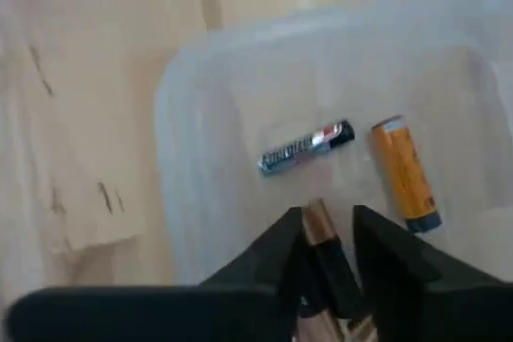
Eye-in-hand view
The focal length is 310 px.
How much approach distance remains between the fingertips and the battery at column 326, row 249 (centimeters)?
0.5

